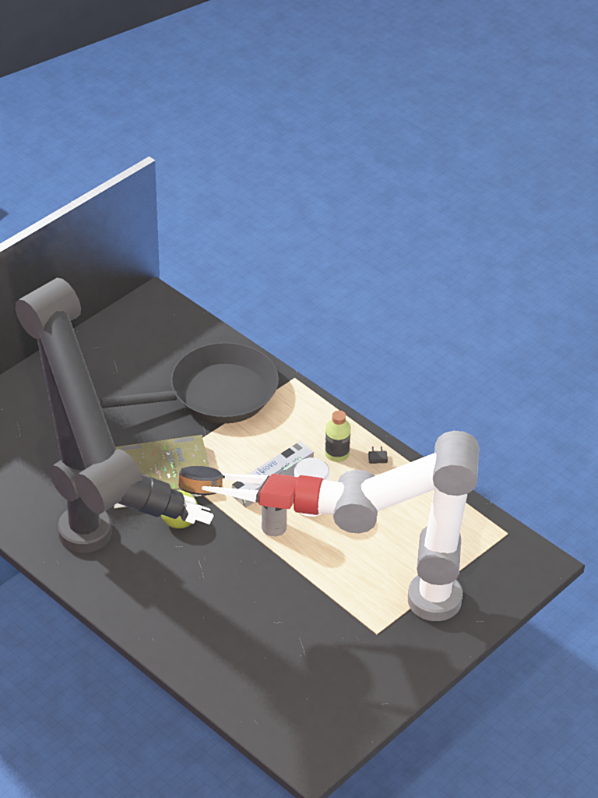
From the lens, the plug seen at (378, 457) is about 14.1 ft away.
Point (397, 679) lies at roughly 12.7 ft from the camera.
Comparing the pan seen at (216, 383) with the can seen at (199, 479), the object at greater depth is the pan.
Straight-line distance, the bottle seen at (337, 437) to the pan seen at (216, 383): 1.2 ft.
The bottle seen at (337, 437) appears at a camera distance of 13.9 ft.
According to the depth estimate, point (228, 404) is 14.5 ft from the camera.
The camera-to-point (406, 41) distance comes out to 21.8 ft.
